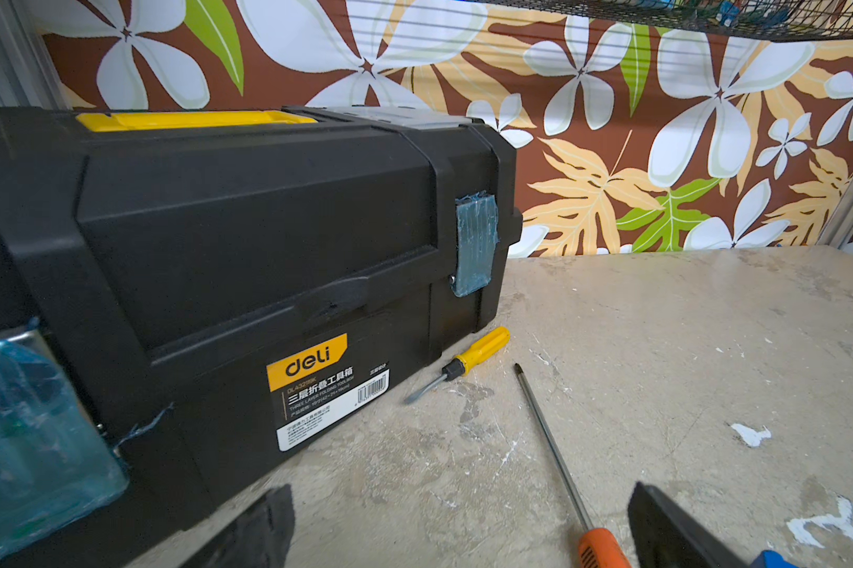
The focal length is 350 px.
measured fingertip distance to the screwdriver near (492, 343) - 0.239 meters
